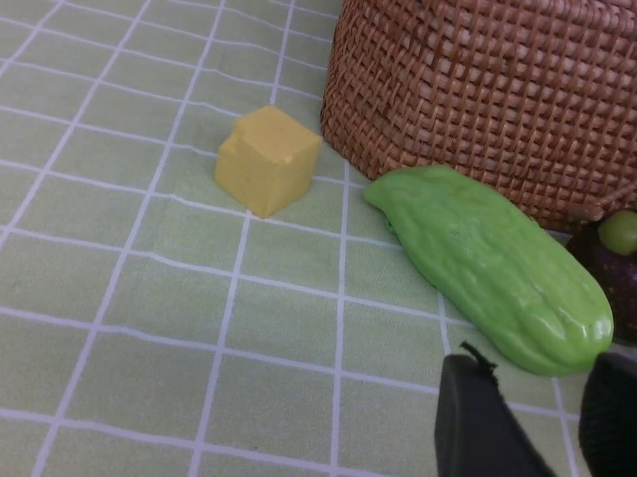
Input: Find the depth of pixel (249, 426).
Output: 21.7 centimetres
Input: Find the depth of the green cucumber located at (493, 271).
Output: 25.9 centimetres
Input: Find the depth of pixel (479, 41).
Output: 26.8 centimetres
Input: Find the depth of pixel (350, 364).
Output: 24.9 centimetres
